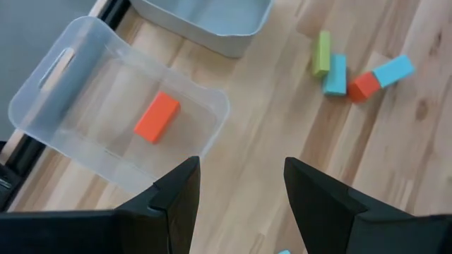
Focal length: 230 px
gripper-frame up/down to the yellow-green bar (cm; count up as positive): 5.1
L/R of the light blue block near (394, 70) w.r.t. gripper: right
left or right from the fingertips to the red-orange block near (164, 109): left
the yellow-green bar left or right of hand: right
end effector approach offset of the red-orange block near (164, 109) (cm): 18.1
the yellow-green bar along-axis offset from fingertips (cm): 24.9
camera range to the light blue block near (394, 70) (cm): 33.3
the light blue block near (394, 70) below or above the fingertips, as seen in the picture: above
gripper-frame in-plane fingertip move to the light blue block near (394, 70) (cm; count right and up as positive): (23.5, 2.2)
